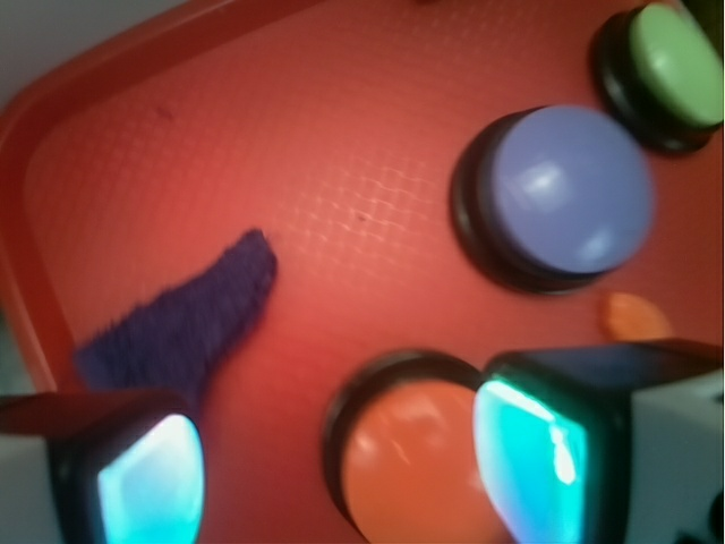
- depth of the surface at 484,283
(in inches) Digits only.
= 7.4
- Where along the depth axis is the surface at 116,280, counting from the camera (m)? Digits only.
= 0.181
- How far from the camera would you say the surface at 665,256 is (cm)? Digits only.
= 19.3
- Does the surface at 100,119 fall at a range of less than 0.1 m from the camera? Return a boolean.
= False
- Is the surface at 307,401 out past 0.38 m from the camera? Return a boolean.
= False
